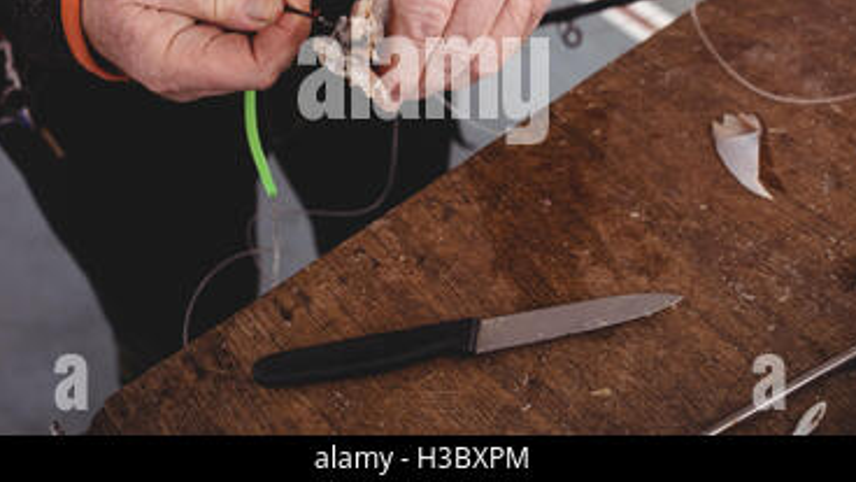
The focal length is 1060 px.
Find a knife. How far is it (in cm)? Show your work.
Pixel: (454, 341)
Edges: (254, 373), (678, 299)
Size in the image = √((678 − 254)² + (373 − 299)²) = 430 px
Actual size ≈ 20.5 cm
Depth = focal length × actual size / size in the image = 1060 × 20.5 / 430 = 50.5 cm
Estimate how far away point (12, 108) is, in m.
0.63
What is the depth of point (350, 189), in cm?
75.1
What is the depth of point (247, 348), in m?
0.52
